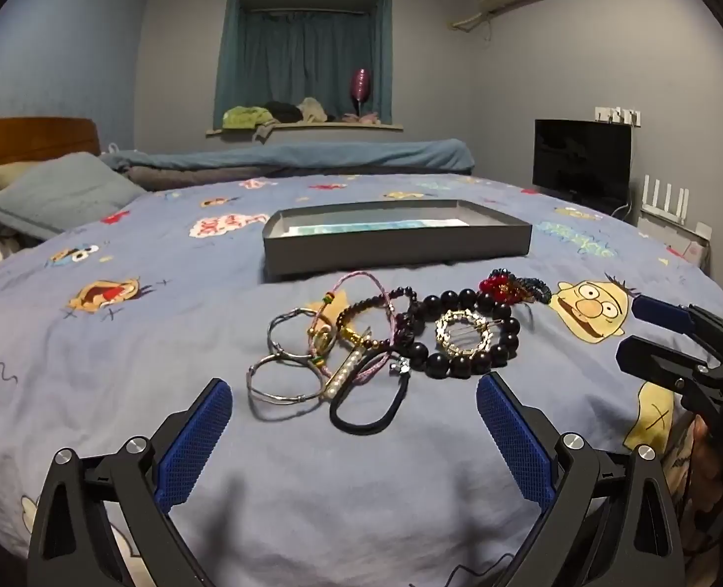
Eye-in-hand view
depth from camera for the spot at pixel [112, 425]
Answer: 4.5 inches
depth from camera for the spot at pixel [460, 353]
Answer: 7.4 inches
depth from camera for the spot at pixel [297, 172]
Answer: 48.5 inches
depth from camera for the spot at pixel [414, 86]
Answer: 85.7 inches
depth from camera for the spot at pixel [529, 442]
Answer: 2.7 inches
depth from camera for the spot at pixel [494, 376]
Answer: 4.1 inches
